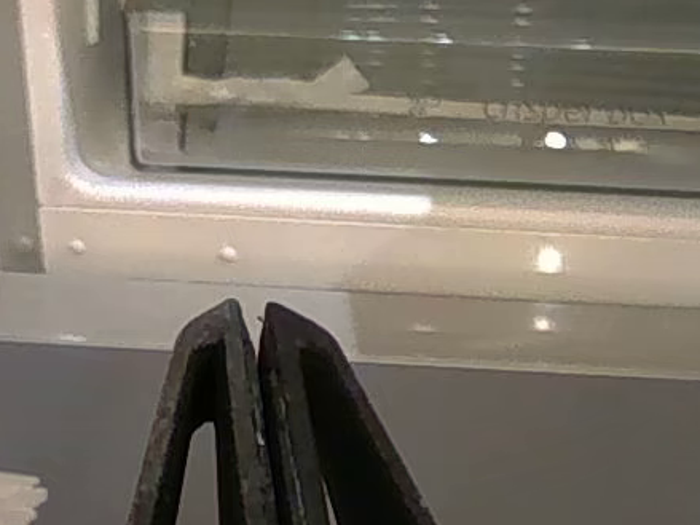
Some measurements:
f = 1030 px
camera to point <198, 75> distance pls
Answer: 552 mm.
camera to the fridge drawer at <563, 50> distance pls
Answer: 565 mm.
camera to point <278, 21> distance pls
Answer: 543 mm.
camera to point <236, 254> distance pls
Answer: 572 mm.
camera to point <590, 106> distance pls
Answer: 576 mm.
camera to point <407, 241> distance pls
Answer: 579 mm.
